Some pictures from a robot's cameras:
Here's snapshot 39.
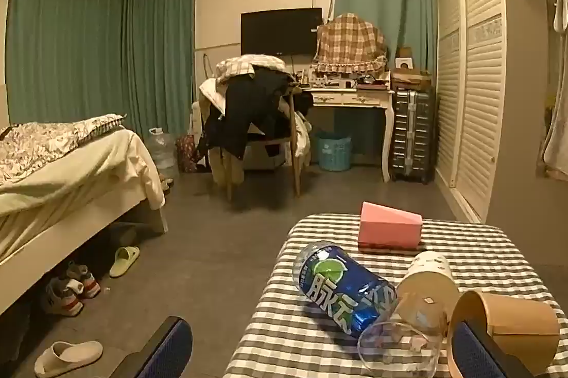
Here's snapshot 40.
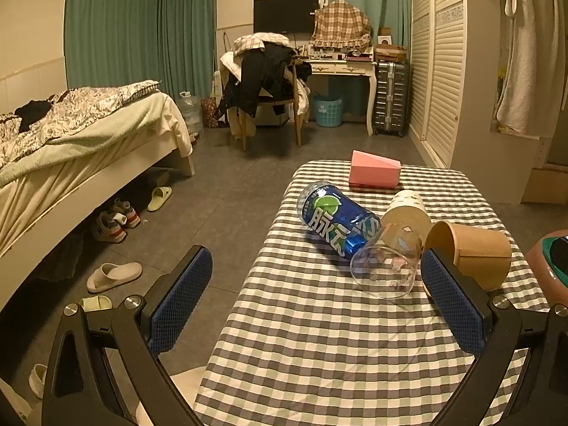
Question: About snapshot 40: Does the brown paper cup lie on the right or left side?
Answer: right

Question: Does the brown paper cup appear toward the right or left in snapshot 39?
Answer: right

